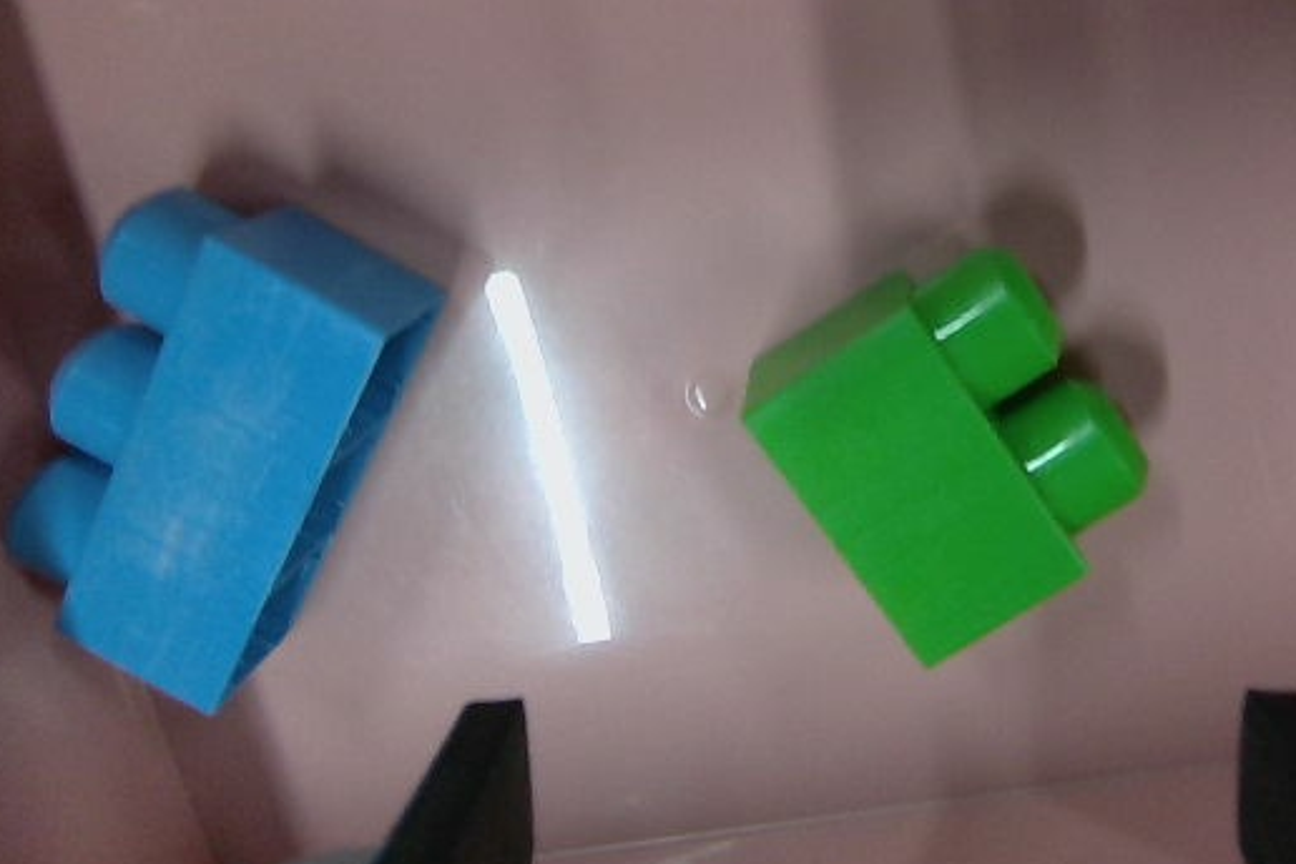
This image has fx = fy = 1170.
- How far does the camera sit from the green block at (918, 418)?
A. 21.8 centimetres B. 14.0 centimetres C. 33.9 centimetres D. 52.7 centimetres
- A
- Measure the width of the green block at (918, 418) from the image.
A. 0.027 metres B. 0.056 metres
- B
